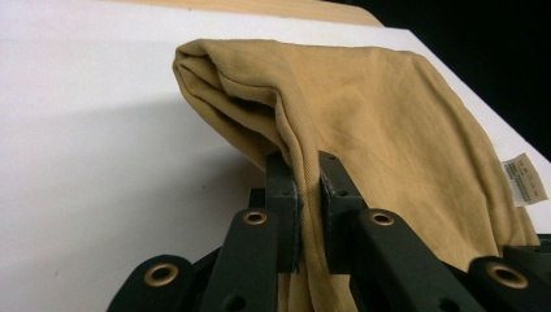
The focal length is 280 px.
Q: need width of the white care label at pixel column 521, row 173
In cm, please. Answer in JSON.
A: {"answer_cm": 1.6}
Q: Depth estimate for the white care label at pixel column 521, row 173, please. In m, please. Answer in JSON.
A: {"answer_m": 0.152}
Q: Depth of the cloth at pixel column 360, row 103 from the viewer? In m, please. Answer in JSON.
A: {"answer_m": 0.161}
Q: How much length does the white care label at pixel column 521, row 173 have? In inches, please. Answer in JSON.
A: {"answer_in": 1.0}
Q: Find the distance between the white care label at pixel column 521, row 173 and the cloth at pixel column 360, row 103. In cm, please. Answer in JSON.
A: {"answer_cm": 9.5}
